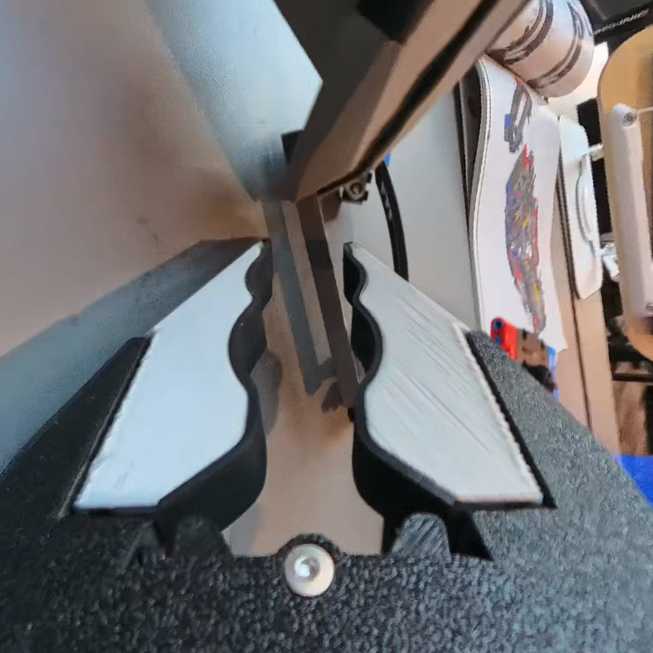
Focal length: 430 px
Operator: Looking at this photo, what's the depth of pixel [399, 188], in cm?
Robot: about 23.8 cm
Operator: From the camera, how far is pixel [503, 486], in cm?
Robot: about 6.8 cm
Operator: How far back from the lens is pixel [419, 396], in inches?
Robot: about 3.2 in
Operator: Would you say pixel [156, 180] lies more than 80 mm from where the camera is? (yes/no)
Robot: yes
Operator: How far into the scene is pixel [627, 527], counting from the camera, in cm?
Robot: about 6.4 cm
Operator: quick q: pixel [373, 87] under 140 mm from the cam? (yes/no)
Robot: yes
